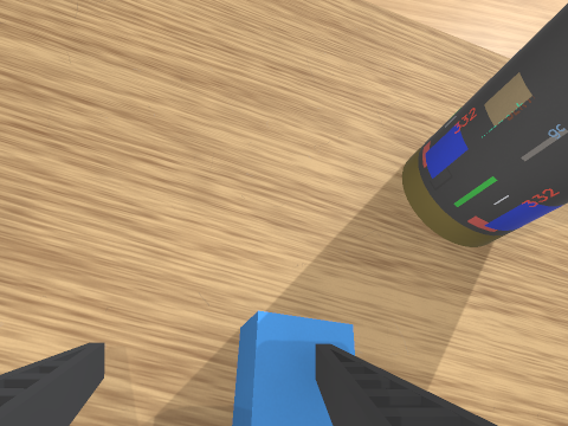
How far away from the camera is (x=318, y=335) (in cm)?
13.1

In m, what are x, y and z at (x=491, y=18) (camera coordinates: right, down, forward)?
(0.199, -0.188, 0.376)

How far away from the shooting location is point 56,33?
0.190 metres

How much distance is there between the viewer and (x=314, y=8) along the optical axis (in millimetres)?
283

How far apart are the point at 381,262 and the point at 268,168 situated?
0.074m

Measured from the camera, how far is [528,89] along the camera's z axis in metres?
0.153

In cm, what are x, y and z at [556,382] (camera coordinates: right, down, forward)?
(12.9, 8.1, 18.8)

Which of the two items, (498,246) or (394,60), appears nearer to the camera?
(498,246)

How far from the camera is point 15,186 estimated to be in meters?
0.144

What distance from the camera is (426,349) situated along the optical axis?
173 millimetres

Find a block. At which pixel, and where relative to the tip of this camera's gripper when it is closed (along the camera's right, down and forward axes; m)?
(283, 369), offset (0.024, 0.003, 0.002)

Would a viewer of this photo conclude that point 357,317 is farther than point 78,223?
Yes

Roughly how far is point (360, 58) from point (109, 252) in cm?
21.7

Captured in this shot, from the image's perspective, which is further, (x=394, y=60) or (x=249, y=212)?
(x=394, y=60)

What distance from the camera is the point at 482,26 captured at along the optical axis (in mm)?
360

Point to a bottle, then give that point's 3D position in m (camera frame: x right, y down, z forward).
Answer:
[533,130], at (0.097, -0.032, 0.154)

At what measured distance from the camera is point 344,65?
10.24 inches

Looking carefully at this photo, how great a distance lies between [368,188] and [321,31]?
0.135 meters

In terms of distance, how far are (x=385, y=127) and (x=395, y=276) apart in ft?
0.333
